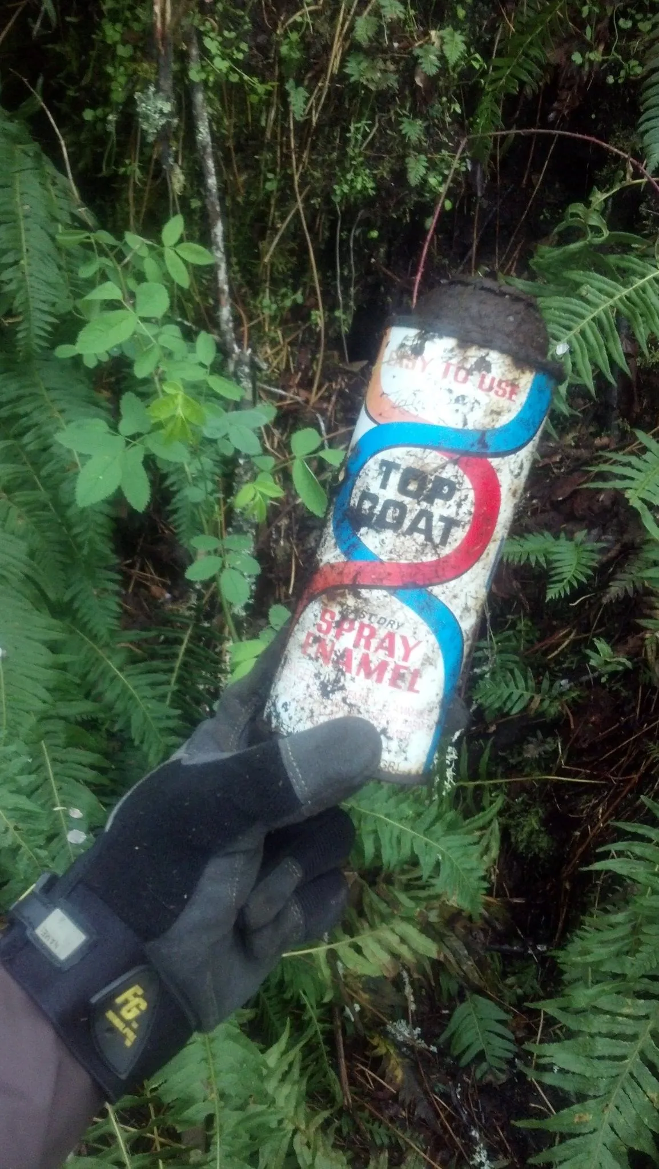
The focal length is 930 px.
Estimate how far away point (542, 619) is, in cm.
50.3
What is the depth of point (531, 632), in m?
0.503
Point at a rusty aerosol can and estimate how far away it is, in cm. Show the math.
Location: (420, 523)
Edges: (381, 775), (493, 284)
Apparent size = sqrt((493 - 381)^2 + (775 - 284)^2) = 504 px
Physical size ≈ 20.6 cm
Depth = focal length * physical size / apparent size = 930 * 20.6 / 504 = 38.0 cm
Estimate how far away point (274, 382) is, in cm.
46.6
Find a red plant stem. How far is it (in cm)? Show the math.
Location: (435, 220)
Edges: (413, 308), (463, 138)
Apparent size = sqrt((463 - 413)^2 + (308 - 138)^2) = 177 px
Physical size ≈ 8.2 cm
Depth = focal length * physical size / apparent size = 930 * 8.2 / 177 = 43.1 cm
